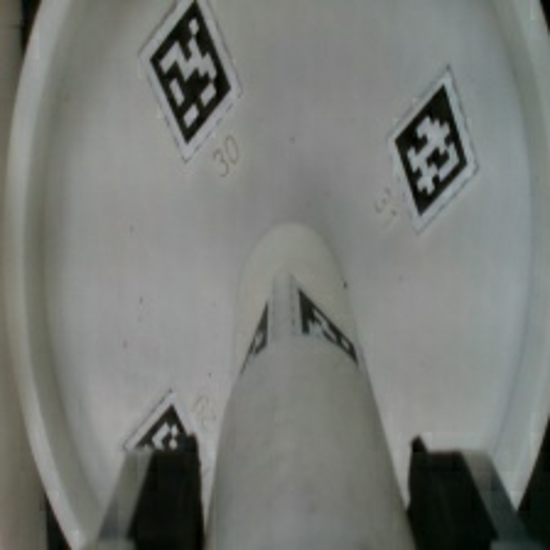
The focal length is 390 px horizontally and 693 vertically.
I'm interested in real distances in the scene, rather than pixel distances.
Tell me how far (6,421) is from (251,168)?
0.342ft

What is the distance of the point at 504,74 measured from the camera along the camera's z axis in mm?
139

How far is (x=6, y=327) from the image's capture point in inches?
5.41

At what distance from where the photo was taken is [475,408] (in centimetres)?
16.3

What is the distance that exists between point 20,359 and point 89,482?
4.0 centimetres

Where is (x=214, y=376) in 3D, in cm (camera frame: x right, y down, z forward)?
(-2.6, 2.4, 15.7)

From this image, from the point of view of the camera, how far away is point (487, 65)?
13.8cm

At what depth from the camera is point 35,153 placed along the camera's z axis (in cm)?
13.0

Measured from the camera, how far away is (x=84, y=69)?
133 mm

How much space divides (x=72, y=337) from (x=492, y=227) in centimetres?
16.3

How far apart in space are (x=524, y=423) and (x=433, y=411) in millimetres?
34

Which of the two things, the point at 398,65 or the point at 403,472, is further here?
the point at 403,472

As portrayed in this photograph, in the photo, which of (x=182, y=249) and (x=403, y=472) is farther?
(x=403, y=472)

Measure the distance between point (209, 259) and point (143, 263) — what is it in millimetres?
25

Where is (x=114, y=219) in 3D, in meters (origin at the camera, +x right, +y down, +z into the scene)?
(-0.061, -0.010, 0.143)

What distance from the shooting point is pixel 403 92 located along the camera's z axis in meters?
0.14

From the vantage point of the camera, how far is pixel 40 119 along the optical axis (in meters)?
0.13

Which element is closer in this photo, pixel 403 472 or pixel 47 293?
pixel 47 293

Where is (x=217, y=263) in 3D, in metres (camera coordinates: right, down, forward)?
(-0.024, -0.001, 0.148)

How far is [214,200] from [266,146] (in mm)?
22

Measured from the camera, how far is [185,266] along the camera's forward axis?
14.8 cm
